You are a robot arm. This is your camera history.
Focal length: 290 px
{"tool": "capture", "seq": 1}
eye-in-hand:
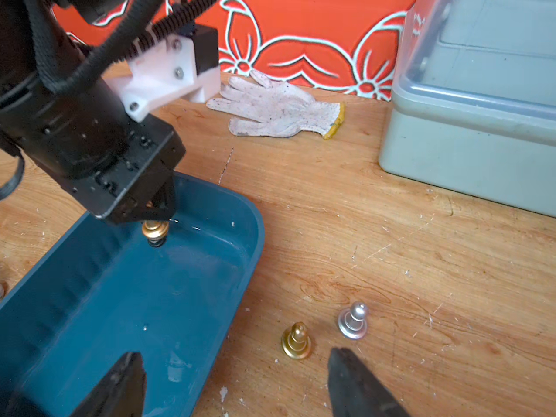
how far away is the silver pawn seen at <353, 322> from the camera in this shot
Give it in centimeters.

approx. 26.6 centimeters

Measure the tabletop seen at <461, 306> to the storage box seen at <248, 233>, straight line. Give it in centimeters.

approx. 20.6 centimeters

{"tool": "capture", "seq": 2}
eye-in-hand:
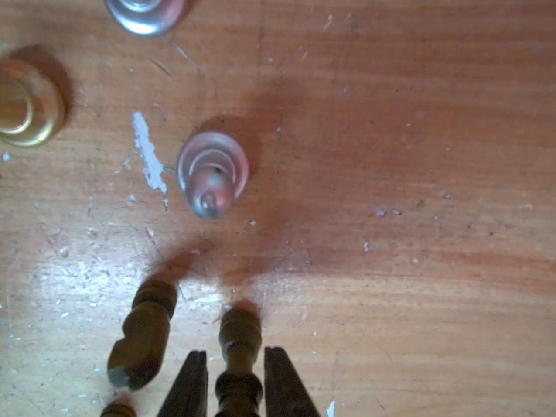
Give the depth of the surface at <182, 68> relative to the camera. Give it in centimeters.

approx. 9.5 centimeters

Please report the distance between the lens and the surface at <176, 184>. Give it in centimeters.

approx. 10.6 centimeters

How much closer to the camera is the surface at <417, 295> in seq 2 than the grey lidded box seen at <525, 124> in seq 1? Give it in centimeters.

14.9 centimeters

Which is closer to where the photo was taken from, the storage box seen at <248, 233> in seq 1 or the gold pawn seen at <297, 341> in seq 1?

the gold pawn

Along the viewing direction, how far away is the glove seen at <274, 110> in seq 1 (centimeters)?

approx. 46.6 centimeters

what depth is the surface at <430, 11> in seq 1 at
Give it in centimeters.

approx. 28.3 centimeters

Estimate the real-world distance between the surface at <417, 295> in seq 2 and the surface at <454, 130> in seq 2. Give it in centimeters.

approx. 6.6 centimeters

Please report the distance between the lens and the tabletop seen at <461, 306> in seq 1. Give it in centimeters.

approx. 30.0 centimeters

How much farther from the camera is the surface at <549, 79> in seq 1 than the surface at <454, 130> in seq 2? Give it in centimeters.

16.5 centimeters

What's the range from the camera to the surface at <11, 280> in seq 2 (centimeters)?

approx. 10.4 centimeters

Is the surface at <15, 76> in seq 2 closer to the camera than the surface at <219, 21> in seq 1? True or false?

true

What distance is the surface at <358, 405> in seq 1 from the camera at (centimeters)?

approx. 8.2 centimeters

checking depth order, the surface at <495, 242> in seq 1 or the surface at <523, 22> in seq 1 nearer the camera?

the surface at <523, 22> in seq 1

